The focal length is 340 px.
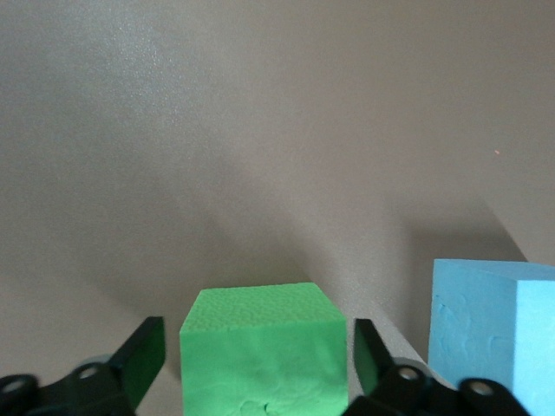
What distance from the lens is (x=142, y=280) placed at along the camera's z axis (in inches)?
6.78

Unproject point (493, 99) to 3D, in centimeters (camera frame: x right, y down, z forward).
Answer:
(12.3, -6.5, 19.2)

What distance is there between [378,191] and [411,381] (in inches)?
4.16

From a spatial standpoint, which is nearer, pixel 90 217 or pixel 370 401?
pixel 370 401

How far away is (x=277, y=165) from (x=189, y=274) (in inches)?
2.89

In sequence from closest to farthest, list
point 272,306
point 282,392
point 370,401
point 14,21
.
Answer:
point 370,401 → point 282,392 → point 272,306 → point 14,21

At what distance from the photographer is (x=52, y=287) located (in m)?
0.17

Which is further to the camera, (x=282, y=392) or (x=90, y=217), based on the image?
(x=90, y=217)

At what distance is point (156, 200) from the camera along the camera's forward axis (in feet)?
0.57

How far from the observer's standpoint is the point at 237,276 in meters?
0.18

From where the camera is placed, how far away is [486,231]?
0.632ft

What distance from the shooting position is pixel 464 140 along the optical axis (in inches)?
7.50

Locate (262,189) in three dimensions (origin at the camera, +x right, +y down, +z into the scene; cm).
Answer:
(-0.9, -1.2, 17.8)

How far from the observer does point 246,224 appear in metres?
0.18

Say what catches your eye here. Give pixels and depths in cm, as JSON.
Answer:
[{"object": "green block", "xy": [262, 351], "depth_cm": 11.5}]

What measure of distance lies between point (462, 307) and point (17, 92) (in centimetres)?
24.2

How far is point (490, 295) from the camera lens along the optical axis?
14.4cm

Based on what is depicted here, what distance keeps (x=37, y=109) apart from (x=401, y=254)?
0.669ft
